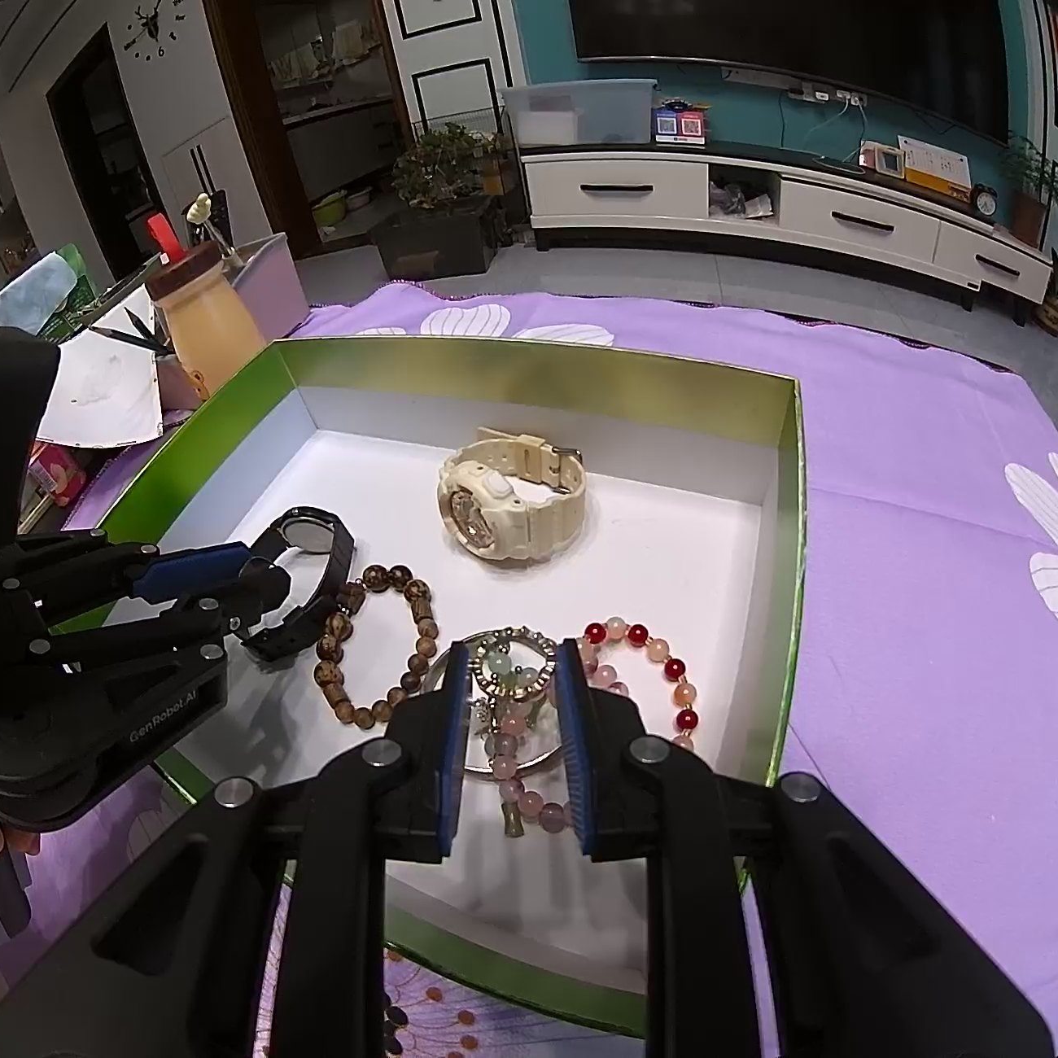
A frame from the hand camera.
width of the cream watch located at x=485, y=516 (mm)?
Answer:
around 61 mm
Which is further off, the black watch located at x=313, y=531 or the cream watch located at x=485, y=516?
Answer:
the black watch
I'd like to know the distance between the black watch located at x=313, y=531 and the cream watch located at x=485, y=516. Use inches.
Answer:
around 3.5 in
